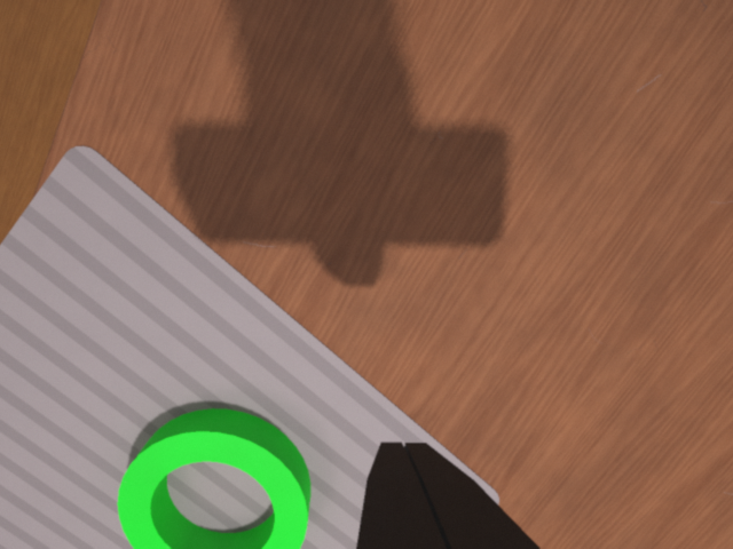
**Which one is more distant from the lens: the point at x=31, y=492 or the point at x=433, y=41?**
point at x=31, y=492

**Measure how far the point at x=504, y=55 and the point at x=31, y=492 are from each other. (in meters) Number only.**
0.396

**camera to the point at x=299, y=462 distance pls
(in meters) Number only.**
0.261

